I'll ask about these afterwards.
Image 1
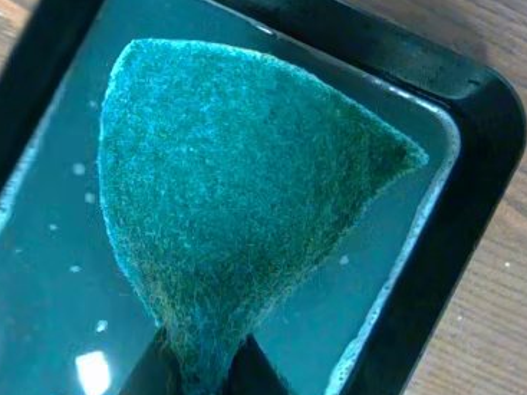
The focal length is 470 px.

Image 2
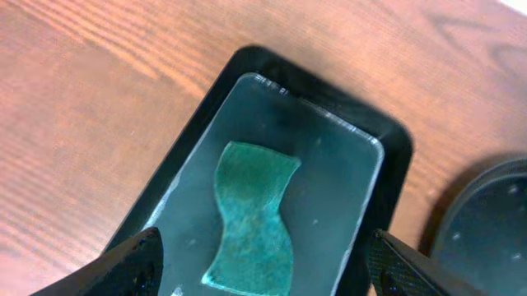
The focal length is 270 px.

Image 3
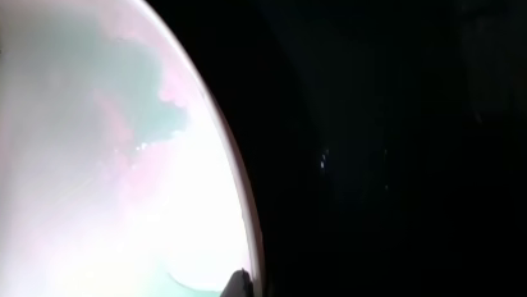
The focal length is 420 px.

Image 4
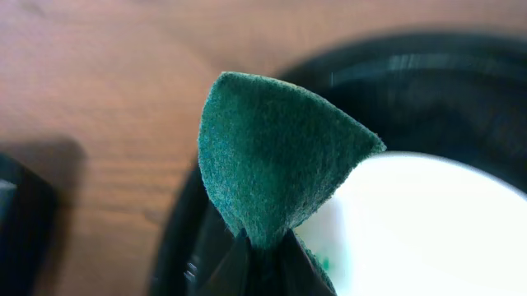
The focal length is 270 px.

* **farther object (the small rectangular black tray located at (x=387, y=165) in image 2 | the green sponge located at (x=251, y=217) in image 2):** the small rectangular black tray
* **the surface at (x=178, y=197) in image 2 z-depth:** 0.231 m
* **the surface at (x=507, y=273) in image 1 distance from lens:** 0.216 m
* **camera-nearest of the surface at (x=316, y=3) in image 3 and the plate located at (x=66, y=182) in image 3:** the surface at (x=316, y=3) in image 3
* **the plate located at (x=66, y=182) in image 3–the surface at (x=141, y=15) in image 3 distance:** 0.057 m
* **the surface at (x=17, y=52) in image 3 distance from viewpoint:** 0.135 m
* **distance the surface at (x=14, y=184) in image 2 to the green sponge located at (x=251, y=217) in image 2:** 0.193 m
